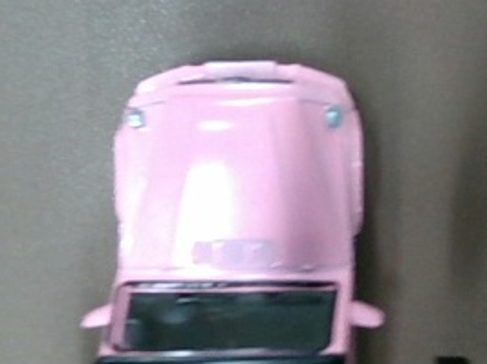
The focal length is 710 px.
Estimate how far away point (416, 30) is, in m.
0.164
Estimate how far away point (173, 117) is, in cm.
14.2
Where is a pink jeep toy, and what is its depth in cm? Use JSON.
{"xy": [231, 315], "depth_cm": 13.1}
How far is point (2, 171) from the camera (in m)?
0.165
